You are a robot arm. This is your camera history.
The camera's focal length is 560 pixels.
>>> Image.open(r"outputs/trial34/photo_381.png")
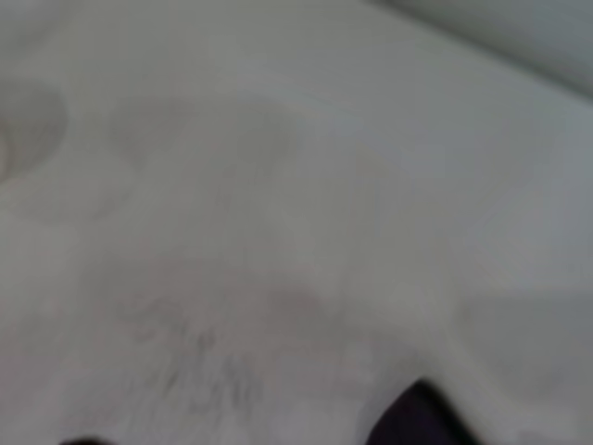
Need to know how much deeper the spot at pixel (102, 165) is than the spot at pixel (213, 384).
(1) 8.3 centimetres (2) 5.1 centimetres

2

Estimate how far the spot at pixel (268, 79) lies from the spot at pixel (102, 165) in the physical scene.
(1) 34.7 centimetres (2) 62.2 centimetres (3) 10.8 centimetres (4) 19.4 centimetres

3

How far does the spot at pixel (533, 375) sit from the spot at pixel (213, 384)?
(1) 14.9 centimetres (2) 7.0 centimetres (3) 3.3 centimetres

1

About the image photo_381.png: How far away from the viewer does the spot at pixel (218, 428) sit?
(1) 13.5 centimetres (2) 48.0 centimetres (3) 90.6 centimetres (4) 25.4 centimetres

4

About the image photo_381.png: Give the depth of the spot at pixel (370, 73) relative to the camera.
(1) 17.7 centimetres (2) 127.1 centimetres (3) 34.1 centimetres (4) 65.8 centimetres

3

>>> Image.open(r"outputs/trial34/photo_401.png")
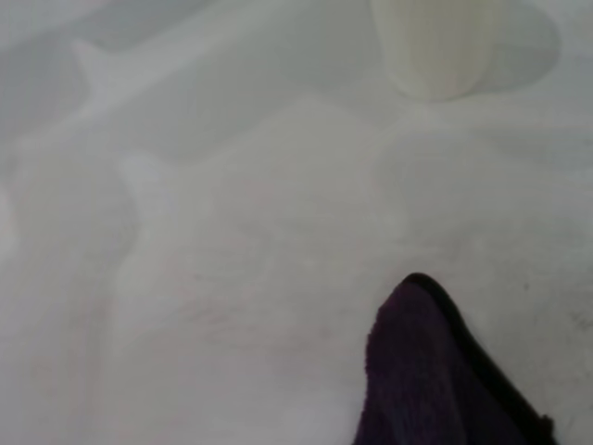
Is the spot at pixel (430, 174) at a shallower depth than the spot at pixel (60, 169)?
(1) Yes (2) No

1

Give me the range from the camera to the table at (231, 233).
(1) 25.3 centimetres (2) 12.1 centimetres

1

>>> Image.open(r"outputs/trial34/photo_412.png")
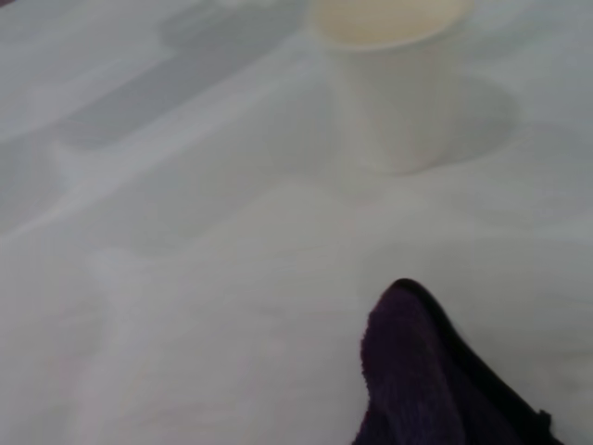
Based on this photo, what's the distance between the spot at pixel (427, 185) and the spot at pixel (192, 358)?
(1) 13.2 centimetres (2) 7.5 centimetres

1

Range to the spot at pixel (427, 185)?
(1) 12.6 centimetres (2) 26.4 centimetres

2

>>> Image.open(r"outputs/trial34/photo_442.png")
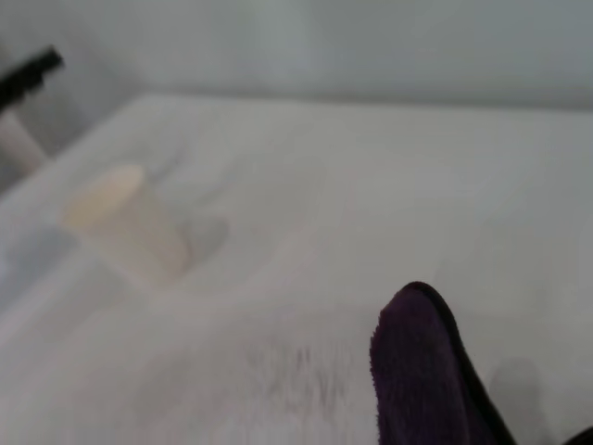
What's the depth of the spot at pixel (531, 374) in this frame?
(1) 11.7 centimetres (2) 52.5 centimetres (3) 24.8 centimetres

3

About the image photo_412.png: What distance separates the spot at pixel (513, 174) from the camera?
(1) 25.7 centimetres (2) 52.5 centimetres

1

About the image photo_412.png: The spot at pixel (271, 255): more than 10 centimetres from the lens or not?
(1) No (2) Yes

2

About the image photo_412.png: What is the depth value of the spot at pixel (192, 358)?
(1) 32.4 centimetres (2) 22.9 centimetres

2

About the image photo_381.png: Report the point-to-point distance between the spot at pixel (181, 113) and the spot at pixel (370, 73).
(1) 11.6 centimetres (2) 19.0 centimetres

1

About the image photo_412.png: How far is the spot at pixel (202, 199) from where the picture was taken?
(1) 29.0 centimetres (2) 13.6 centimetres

1

